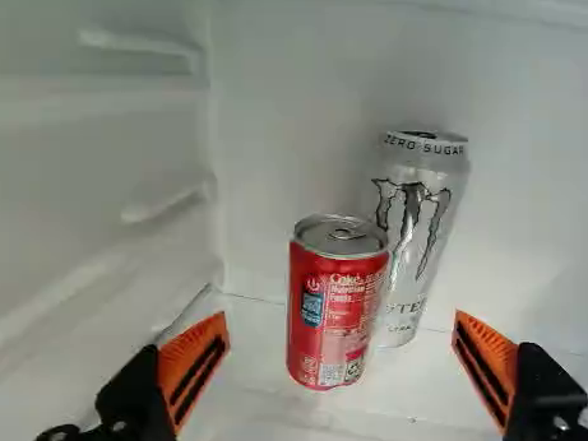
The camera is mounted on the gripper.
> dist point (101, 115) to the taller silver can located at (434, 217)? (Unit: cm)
17.8
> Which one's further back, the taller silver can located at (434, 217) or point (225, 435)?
point (225, 435)
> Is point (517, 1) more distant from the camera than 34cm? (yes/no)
no
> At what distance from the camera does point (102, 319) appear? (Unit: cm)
17.9
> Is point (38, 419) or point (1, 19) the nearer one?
point (1, 19)
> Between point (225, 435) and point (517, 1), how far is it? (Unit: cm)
41.2
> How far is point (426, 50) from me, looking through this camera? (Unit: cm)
19.5
